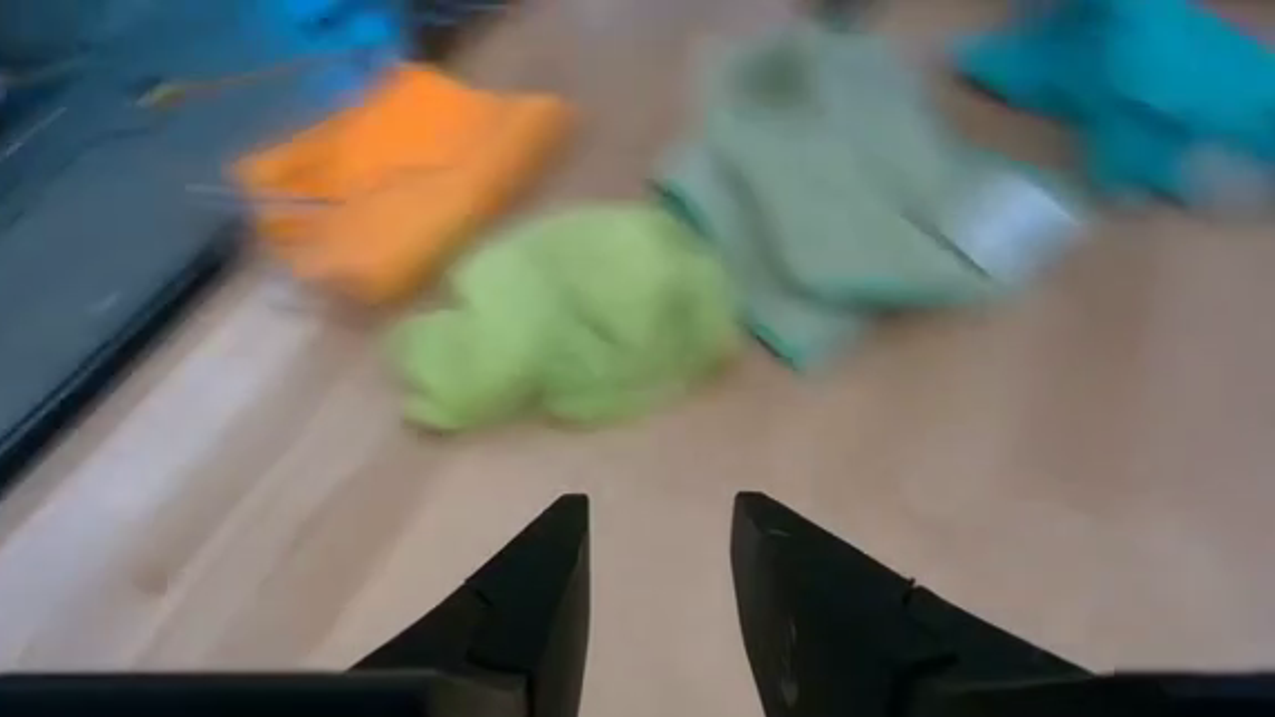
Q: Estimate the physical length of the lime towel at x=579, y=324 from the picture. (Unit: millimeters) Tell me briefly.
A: About 180 mm, I think.
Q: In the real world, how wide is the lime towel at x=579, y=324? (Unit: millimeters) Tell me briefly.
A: That'd be about 116 mm.
